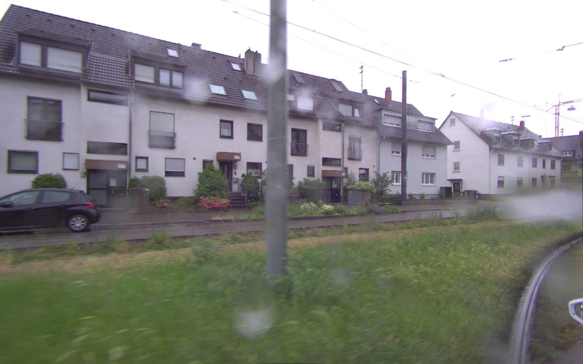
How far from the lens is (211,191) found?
18.7 metres

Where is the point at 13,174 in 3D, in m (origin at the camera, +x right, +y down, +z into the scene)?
(-14.36, -0.49, 15.34)

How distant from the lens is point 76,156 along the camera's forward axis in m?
16.7

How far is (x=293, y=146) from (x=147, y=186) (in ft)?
36.4

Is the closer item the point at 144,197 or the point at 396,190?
the point at 144,197

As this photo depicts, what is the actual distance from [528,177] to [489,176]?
10028 millimetres

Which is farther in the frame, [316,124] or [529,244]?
[316,124]

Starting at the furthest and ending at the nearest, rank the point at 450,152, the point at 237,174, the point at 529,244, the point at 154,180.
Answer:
the point at 450,152 > the point at 237,174 > the point at 154,180 > the point at 529,244

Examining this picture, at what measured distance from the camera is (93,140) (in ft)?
54.7

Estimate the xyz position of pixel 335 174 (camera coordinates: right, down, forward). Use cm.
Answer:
(345, -79, 2438)

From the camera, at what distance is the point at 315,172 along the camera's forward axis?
24596mm

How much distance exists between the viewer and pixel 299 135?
24100 millimetres

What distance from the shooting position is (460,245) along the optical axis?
19.9 ft

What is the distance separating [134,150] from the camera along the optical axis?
18056mm

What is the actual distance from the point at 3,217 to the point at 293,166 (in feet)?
56.0

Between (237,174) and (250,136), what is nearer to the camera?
(237,174)

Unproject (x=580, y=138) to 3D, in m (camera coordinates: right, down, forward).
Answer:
(54.63, -8.42, 56.94)

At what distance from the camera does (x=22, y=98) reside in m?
15.5

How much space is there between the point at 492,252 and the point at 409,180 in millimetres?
25740

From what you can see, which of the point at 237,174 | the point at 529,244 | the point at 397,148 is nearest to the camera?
the point at 529,244

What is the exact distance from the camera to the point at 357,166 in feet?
88.4

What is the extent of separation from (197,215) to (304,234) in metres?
7.99

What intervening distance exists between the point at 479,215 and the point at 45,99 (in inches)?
917
